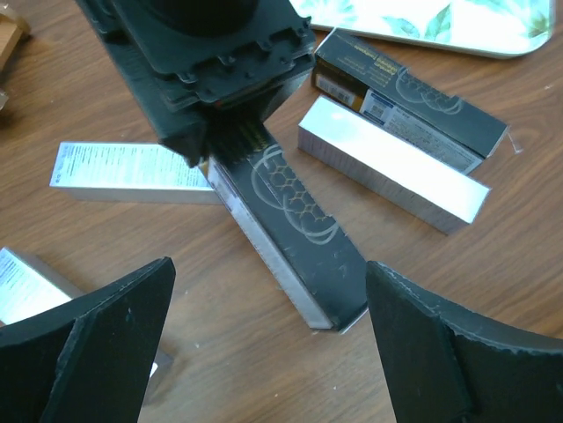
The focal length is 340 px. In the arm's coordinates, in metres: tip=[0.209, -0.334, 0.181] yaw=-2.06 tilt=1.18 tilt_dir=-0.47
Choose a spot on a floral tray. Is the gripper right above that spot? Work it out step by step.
Floral tray: pixel (497, 28)
Going straight down, the gripper lands at: (282, 303)
Error right in the image ≈ 0.242 m
Error up in the image ≈ 0.297 m
Image right, in the arm's axes = (cos(yaw), sin(yaw)) = (cos(-2.06), sin(-2.06)) = (-0.470, -0.883)
Image up, in the arm's axes = (-sin(yaw), cos(yaw)) = (0.883, -0.470)
Move = error right × image right + error up × image up = 0.242 × (-0.470, -0.883) + 0.297 × (0.883, -0.470) = (0.149, -0.353) m
New position = tip + move = (0.209, -0.334) + (0.149, -0.353) = (0.358, -0.687) m
Distance to move = √(0.149² + (-0.353)²) = 0.383 m
Lined up (within 0.02 m)? 0.383 ≥ 0.02, so no
